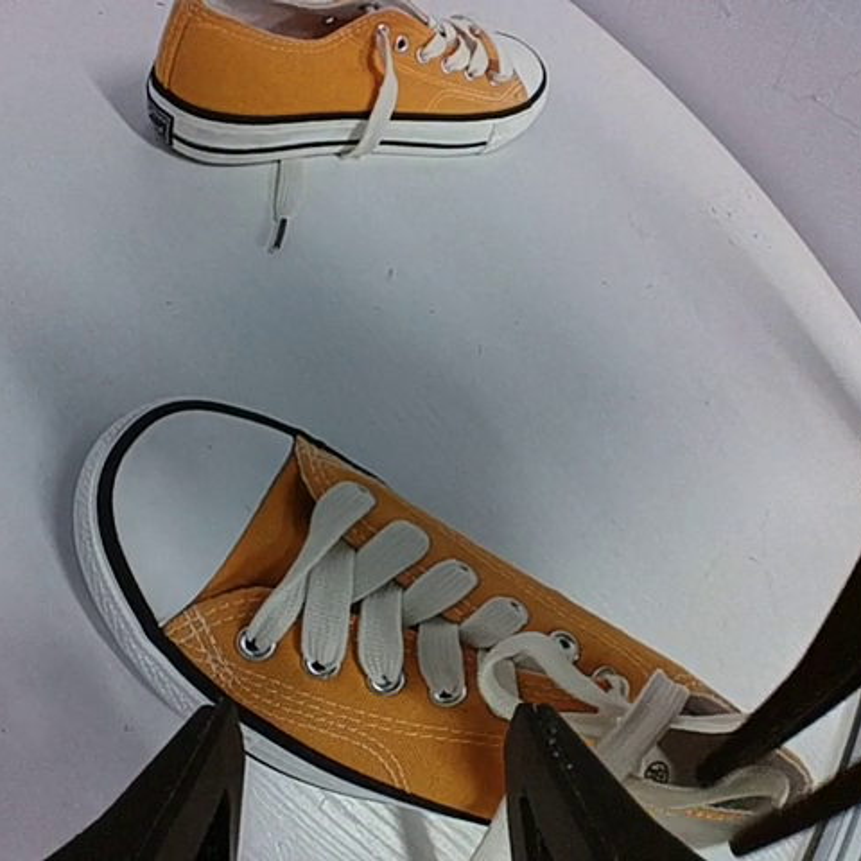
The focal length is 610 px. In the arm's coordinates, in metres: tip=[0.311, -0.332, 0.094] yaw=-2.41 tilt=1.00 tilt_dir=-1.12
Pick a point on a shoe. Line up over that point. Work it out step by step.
Shoe: pixel (260, 573)
Spot straight below the gripper: (295, 725)
Error right in the picture ~ -0.013 m
Error up in the picture ~ 0.036 m
Picture right, in the arm's axes = (cos(yaw), sin(yaw)) = (cos(-2.41), sin(-2.41)) = (-0.744, -0.668)
Picture up, in the arm's axes = (-sin(yaw), cos(yaw)) = (0.668, -0.744)
Move = error right * picture right + error up * picture up = -0.013 * (-0.744, -0.668) + 0.036 * (0.668, -0.744) = (0.034, -0.018) m
New position = tip + move = (0.311, -0.332) + (0.034, -0.018) = (0.345, -0.350) m
Distance to move = sqrt(0.034**2 + (-0.018)**2) = 0.038 m
Already lined up (within 0.02 m)? 0.038 >= 0.02, so no
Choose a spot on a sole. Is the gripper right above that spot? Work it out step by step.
Sole: pixel (201, 135)
Spot straight below the gripper: (295, 725)
Error right in the picture ~ -0.055 m
Error up in the picture ~ 0.215 m
Picture right, in the arm's axes = (cos(yaw), sin(yaw)) = (cos(-2.41), sin(-2.41)) = (-0.744, -0.668)
Picture up, in the arm's axes = (-sin(yaw), cos(yaw)) = (0.668, -0.744)
Move = error right * picture right + error up * picture up = -0.055 * (-0.744, -0.668) + 0.215 * (0.668, -0.744) = (0.185, -0.123) m
New position = tip + move = (0.311, -0.332) + (0.185, -0.123) = (0.496, -0.455) m
Distance to move = sqrt(0.185**2 + (-0.123)**2) = 0.222 m
Lined up (within 0.02 m)? 0.222 >= 0.02, so no
